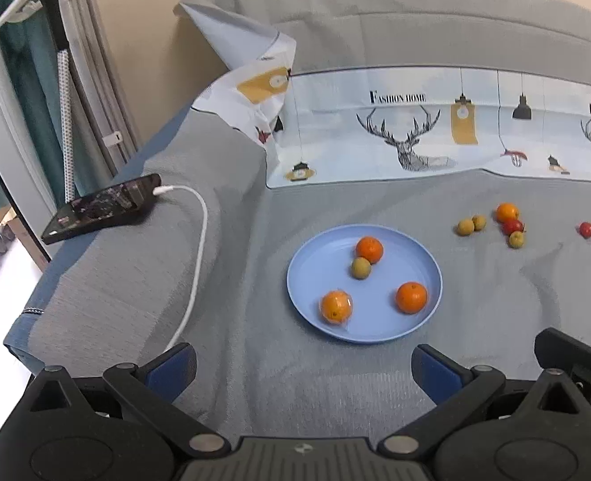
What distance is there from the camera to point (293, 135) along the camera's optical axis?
72.9 centimetres

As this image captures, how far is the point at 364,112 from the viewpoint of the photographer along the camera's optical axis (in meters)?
0.691

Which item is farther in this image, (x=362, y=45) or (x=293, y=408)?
(x=362, y=45)

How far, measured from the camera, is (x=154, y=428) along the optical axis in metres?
0.061

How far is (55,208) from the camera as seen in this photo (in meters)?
0.816

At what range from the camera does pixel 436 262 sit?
16.09 inches

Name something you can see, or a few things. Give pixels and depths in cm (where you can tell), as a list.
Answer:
- printed deer cloth [448,138]: 68.4 cm
- black phone [102,207]: 32.5 cm
- lone red fruit [586,229]: 42.7 cm
- white cable [198,260]
- light blue plate [310,262]: 45.6 cm

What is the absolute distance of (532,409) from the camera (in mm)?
58

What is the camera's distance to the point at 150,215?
0.326 metres

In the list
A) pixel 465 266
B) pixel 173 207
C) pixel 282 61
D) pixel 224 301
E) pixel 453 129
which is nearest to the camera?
pixel 173 207

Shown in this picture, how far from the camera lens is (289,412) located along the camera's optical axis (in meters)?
0.306

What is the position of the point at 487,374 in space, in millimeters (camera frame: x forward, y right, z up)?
(84, 60, -41)

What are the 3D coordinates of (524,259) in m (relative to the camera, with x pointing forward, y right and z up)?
(0.418, 0.351, -0.023)

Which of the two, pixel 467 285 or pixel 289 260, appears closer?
pixel 467 285

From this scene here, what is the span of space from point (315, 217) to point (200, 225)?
240mm

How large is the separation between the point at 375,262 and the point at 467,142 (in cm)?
45.3

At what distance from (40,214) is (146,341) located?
0.937 m

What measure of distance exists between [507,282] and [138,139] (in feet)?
3.584
